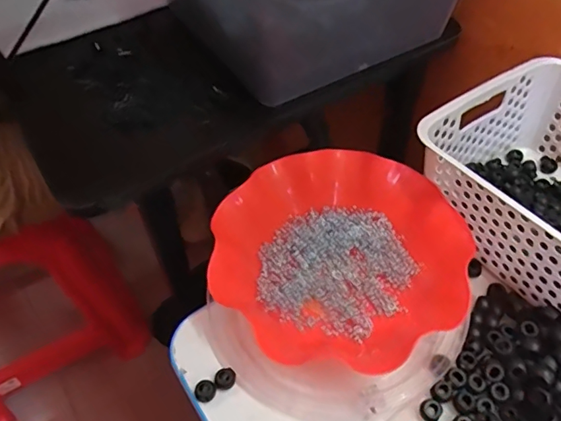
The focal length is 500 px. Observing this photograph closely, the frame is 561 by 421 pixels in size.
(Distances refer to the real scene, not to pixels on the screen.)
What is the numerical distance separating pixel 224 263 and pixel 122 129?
0.19 metres

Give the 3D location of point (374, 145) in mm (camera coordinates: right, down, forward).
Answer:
(125, -86, 670)

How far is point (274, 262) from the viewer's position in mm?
498

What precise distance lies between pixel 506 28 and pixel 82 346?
3.121 feet

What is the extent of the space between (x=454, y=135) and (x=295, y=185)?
0.559 ft

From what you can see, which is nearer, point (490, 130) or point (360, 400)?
point (360, 400)

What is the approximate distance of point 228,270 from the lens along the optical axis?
0.46 metres

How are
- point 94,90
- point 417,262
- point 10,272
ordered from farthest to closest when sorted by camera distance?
1. point 10,272
2. point 94,90
3. point 417,262

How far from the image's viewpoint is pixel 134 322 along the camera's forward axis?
3.656 ft

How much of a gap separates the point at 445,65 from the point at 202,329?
0.43 metres

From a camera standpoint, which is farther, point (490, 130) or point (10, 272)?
point (10, 272)

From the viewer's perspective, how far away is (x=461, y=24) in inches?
23.72

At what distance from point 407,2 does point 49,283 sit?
1149 millimetres

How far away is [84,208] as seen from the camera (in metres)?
0.46

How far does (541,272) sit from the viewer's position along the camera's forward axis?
0.42 metres

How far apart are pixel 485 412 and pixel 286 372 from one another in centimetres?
16.0

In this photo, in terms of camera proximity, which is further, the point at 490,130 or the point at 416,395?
the point at 490,130

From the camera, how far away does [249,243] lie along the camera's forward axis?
19.21 inches

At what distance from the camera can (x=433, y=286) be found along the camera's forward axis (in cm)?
45.3

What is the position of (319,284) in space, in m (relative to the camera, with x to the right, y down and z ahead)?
(0.037, 0.071, 0.480)

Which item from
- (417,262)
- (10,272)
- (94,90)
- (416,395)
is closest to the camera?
(416,395)

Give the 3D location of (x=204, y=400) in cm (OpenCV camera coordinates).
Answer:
(-6.3, 15.9, 42.4)

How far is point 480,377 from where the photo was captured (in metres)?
0.41
